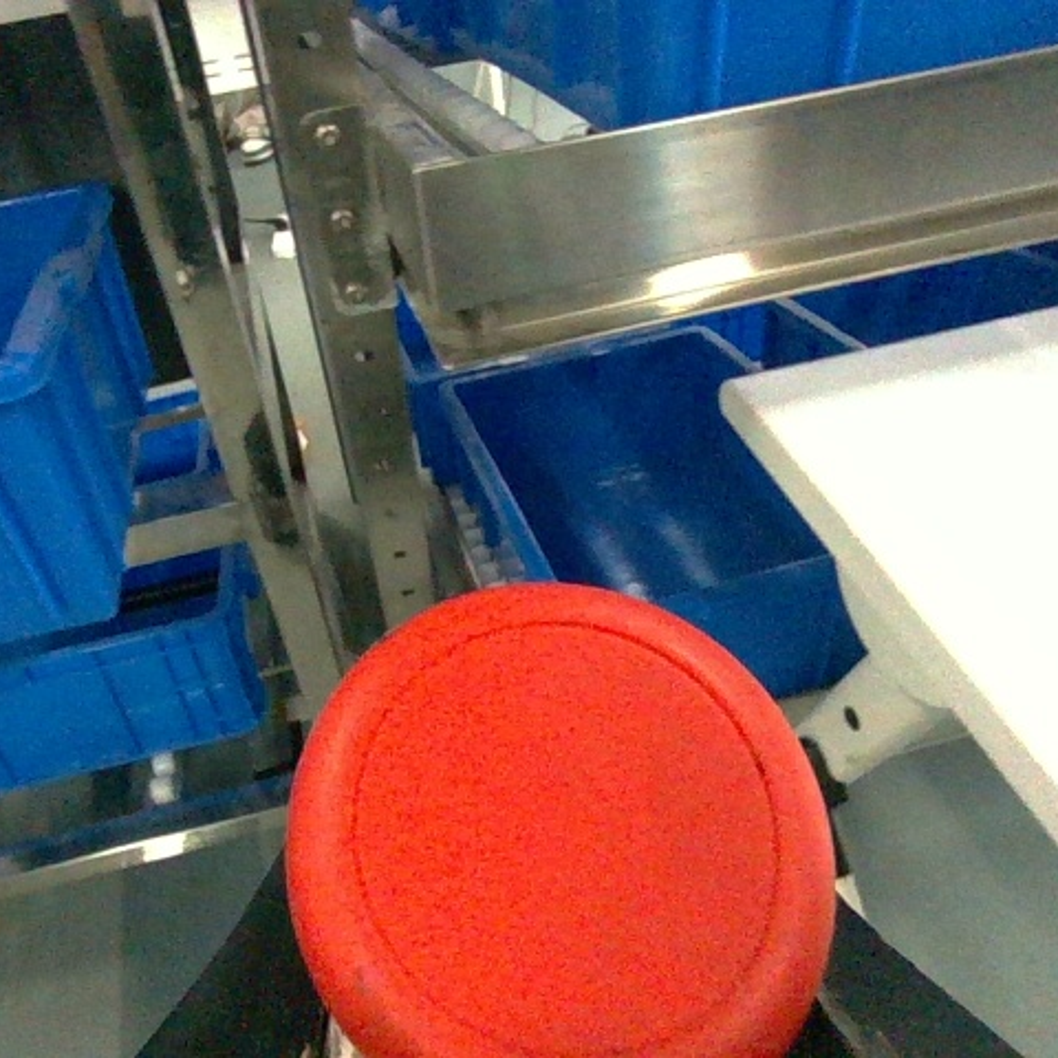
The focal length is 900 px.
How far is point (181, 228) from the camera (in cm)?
49.2
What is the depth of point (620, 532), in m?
1.06
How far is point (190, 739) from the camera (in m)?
0.94
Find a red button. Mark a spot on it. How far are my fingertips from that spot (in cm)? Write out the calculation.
Where the fingertips would meet: pixel (510, 744), depth ≈ 10.0 cm
Red button: pixel (563, 829), depth ≈ 6.5 cm
Ahead = object depth − fingertip depth = 6.5 − 10.0 = -3.5 cm
Right of the fingertips ≈ 0.1 cm
Down from the fingertips ≈ -0.2 cm
Total distance = √(ahead² + right² + down²) = √((-3.5)² + 0.1² + (-0.2)²) = 3.5 cm
